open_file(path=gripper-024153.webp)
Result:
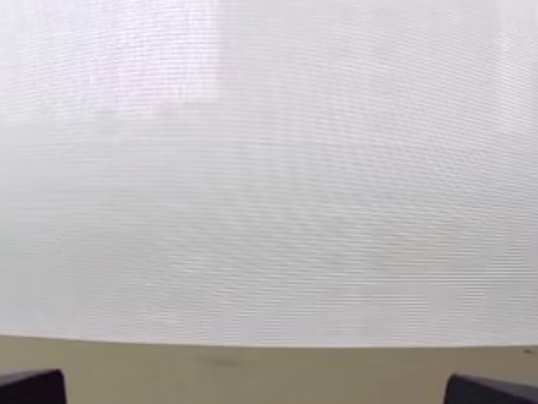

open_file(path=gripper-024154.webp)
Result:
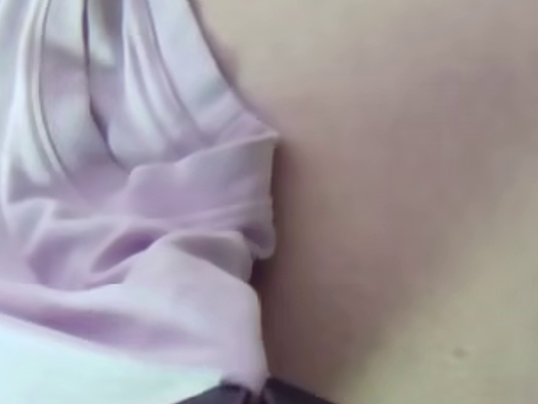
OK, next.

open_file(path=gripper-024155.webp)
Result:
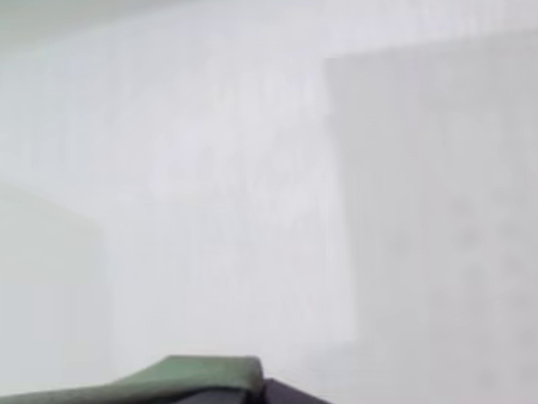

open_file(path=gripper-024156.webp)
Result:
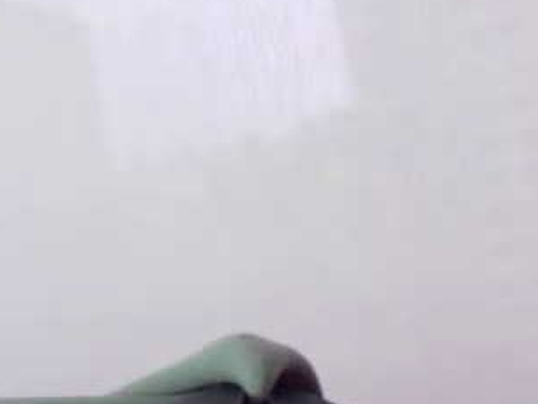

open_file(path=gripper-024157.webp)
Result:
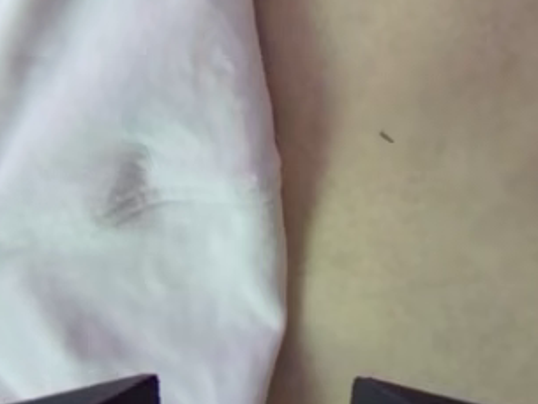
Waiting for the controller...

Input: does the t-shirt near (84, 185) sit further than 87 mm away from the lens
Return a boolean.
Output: True
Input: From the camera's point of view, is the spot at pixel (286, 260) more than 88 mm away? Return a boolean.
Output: True
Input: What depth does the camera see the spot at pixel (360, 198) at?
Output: ~140 mm.
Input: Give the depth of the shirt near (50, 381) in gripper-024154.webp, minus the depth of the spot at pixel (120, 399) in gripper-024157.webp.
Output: 93 mm.
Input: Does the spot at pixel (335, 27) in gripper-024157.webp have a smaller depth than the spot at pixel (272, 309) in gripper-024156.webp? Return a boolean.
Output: True
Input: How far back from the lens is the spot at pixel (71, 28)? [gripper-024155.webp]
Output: ~650 mm.
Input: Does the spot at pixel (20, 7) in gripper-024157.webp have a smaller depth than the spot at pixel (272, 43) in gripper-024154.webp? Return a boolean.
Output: True
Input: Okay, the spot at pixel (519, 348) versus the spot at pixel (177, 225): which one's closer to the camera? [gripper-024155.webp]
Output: The spot at pixel (519, 348).
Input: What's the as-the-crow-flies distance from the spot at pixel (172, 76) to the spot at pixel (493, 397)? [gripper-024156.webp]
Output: ~344 mm.
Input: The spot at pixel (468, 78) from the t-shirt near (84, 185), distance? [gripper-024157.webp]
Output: ~99 mm.
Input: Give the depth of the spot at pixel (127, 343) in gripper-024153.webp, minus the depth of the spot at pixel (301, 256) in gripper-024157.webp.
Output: 412 mm.
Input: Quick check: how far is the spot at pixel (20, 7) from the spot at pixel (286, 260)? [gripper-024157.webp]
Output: ~94 mm.
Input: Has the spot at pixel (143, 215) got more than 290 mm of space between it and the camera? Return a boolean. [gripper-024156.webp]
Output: True
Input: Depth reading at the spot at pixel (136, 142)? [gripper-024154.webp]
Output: ~210 mm.
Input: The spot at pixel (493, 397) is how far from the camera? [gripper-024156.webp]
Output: ~426 mm.
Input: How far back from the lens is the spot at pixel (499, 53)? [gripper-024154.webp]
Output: ~175 mm.
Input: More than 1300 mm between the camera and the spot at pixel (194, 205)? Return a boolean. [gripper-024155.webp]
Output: False
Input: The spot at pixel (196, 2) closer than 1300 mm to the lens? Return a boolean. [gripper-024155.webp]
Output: True
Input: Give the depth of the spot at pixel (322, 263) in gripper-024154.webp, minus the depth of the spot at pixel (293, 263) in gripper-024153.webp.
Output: -397 mm.
